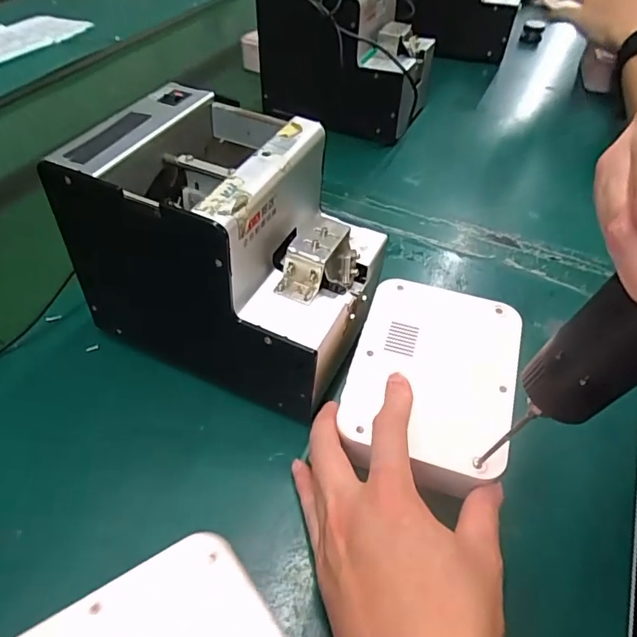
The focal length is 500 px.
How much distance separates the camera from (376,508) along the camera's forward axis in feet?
0.75

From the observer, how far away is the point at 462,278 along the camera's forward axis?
0.46m

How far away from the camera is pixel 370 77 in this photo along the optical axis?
1.899ft

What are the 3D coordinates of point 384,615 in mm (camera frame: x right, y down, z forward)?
(27, 122, 200)

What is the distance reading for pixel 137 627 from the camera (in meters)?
0.20

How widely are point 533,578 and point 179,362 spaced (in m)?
0.27

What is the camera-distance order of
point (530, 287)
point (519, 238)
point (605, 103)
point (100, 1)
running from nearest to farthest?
point (530, 287)
point (519, 238)
point (605, 103)
point (100, 1)

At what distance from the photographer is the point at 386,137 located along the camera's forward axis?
611 mm

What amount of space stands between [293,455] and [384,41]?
48.5cm

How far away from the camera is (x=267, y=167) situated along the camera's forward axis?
0.29 metres

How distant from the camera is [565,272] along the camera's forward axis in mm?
463

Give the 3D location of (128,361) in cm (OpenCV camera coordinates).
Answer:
(-14.2, 3.2, 36.1)

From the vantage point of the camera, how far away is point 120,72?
812 mm

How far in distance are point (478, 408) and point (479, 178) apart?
381 mm

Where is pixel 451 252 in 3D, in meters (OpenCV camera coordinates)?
(0.124, -0.062, 0.477)

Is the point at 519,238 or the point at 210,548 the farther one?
the point at 519,238

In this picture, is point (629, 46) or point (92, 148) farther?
point (629, 46)

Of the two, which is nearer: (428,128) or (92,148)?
(92,148)

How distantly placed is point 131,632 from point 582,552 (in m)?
0.25

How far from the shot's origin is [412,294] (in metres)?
0.35

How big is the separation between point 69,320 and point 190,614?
0.854 feet

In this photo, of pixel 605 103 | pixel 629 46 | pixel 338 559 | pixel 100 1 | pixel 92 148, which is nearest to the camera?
pixel 338 559

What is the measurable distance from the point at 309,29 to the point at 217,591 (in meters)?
0.55
